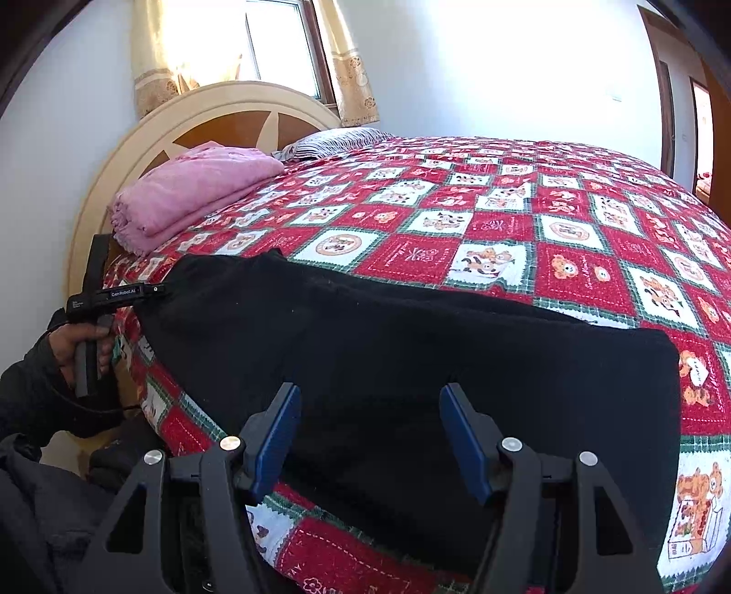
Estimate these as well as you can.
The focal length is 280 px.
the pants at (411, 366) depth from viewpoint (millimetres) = 161
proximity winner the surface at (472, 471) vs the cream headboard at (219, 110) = surface at (472, 471)
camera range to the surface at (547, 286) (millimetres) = 197
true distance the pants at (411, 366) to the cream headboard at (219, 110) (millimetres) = 1423
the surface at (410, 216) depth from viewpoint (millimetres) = 369
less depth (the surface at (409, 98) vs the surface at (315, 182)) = surface at (315, 182)
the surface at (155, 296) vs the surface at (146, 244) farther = surface at (146, 244)
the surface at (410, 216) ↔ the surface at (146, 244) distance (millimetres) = 689
